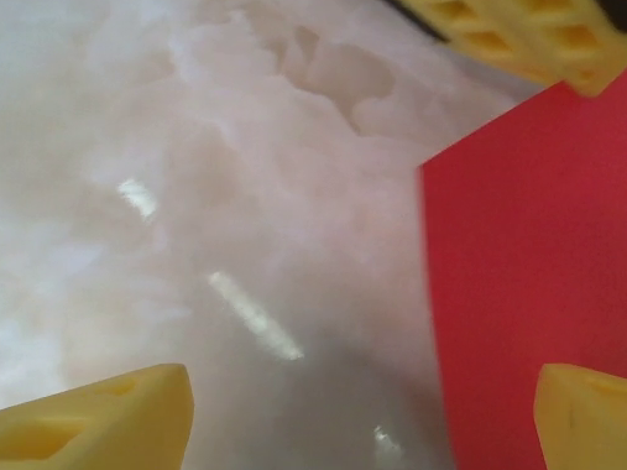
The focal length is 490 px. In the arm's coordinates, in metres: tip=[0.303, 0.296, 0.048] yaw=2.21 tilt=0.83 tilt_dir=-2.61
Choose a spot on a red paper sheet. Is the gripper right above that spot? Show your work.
Red paper sheet: at (591, 224)
Spot straight below the gripper: (348, 389)
Error right in the image ≈ 0.072 m
Error up in the image ≈ 0.045 m
Image right, in the arm's axes = (cos(yaw), sin(yaw)) = (cos(2.21), sin(2.21)) = (-0.597, 0.803)
Image up, in the arm's axes = (-sin(yaw), cos(yaw)) = (-0.803, -0.597)
Move = error right × image right + error up × image up = 0.072 × (-0.597, 0.803) + 0.045 × (-0.803, -0.597) = (-0.079, 0.031) m
New position = tip + move = (0.303, 0.296) + (-0.079, 0.031) = (0.224, 0.327) m
Distance to move = √((-0.079)² + 0.031²) = 0.085 m
Lined up (within 0.02 m)? 0.085 ≥ 0.02, so no
